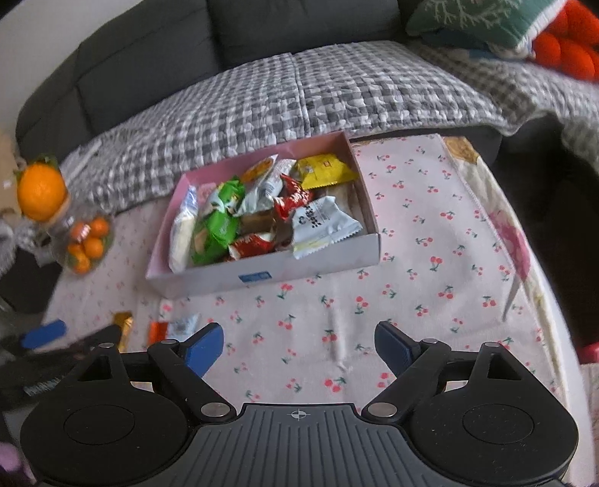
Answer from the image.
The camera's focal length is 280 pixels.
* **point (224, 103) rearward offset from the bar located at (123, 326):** 192mm.
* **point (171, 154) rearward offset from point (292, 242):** 177mm.
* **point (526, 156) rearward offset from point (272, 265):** 119mm.
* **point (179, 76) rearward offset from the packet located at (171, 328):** 463mm.
